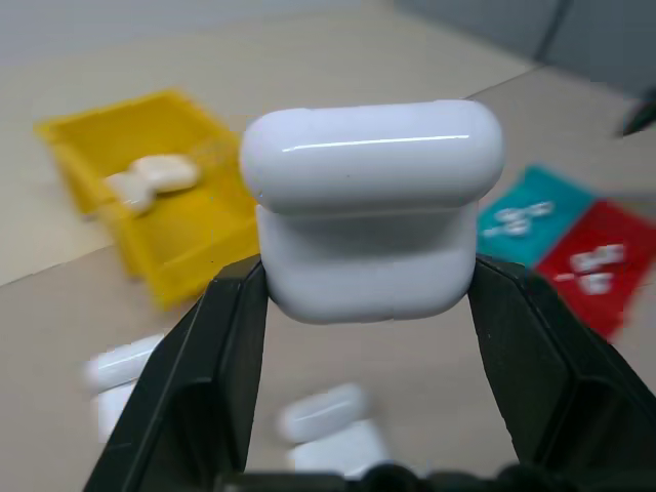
Query: Range to the point at column 274, row 445 (m)?
Result: 0.212 m
Query: how far the point at column 274, row 445 from the white case at column 372, row 210
In m, please.
Result: 0.179 m
Query: The point at column 298, row 459 to the point at column 605, row 268, how far (m)?
Result: 0.309 m
Query: How far is the point at column 298, row 459 from me, looking through this camera (m)?
Result: 0.195 m
Query: how far away is the white case at column 372, row 210 from the camera in this shot
In m, please.
Result: 0.077 m
Query: Please determine whether the point at column 605, row 268 is closer to the camera than the point at column 233, row 453.
Result: no
